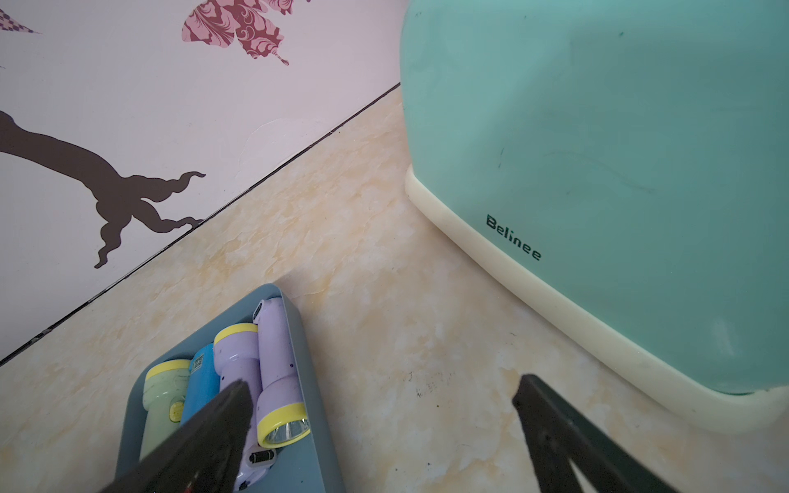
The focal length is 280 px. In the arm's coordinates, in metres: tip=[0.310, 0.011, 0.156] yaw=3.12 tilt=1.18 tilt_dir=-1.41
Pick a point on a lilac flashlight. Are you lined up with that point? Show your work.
Lilac flashlight: at (280, 411)
Where the gripper would land if it went straight down: (464, 439)
Gap right in the image ≈ -0.130 m
Gap up in the image ≈ 0.016 m
Image right, in the arm's axes = (cos(yaw), sin(yaw)) = (cos(3.12), sin(3.12)) = (-1.000, 0.022)
Image up, in the arm's axes = (-sin(yaw), cos(yaw)) = (-0.022, -1.000)
Move = gap right × image right + gap up × image up = -0.130 × (-1.000, 0.022) + 0.016 × (-0.022, -1.000) = (0.130, -0.019) m
New position = tip + move = (0.310, 0.011) + (0.130, -0.019) = (0.440, -0.008) m
Length of the move = √(0.130² + (-0.019)²) = 0.131 m
Lined up (within 0.02 m)? 0.131 ≥ 0.02, so no
